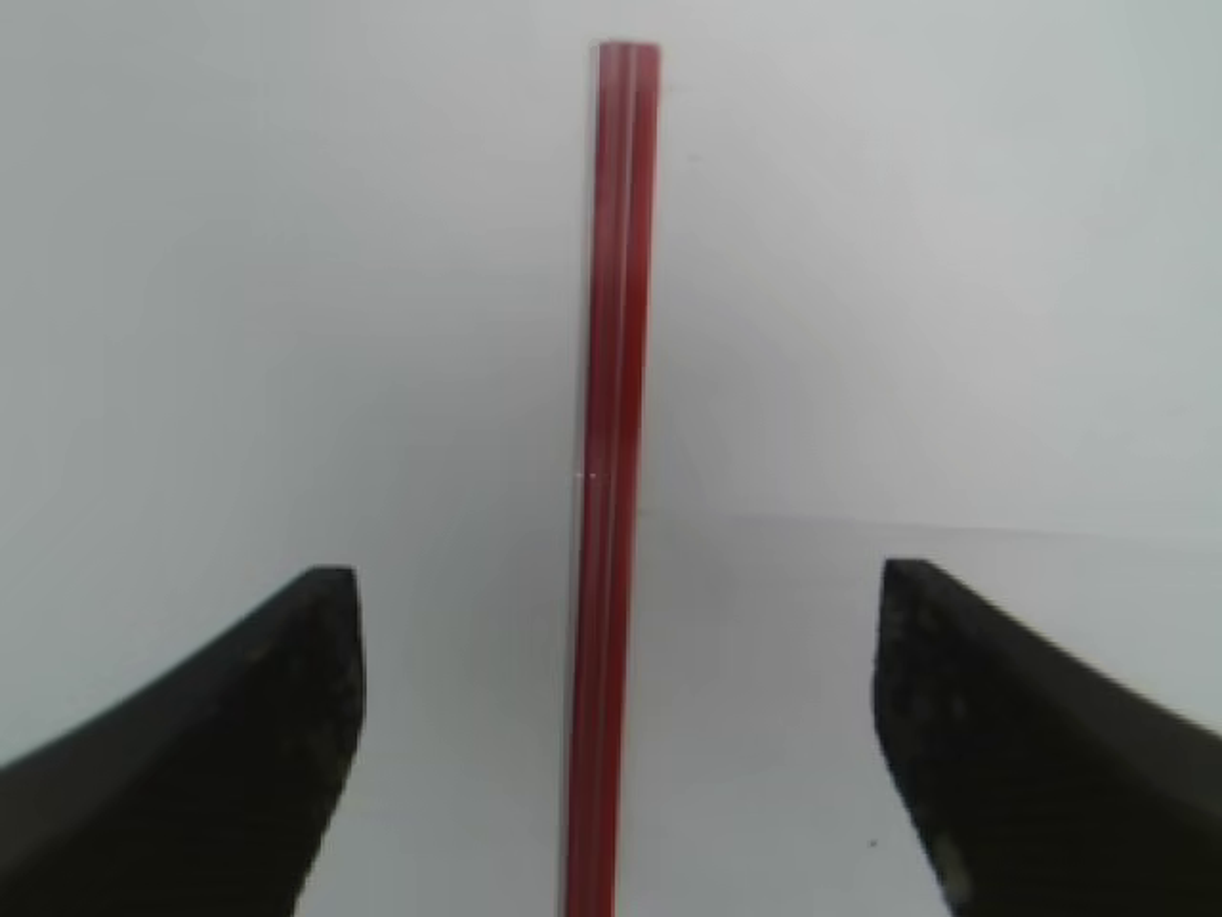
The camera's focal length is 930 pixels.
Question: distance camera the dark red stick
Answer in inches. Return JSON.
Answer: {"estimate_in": 6.5}

